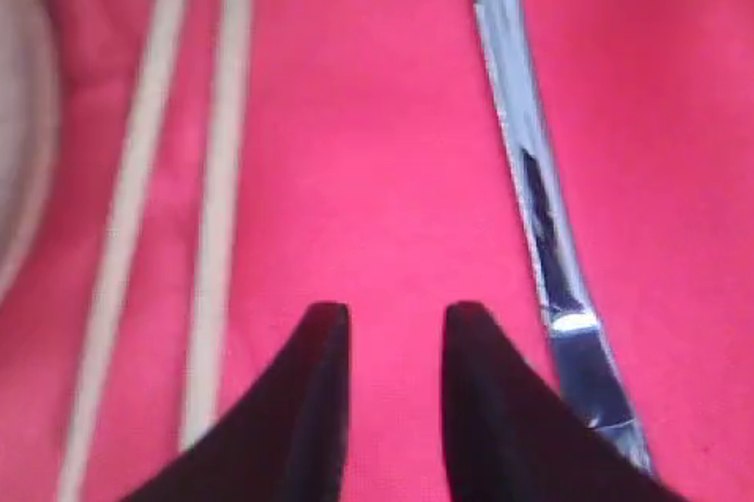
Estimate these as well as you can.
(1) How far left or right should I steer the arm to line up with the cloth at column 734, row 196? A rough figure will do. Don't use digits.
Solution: Right by three inches.
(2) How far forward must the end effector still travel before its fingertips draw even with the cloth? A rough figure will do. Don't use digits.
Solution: Two inches.
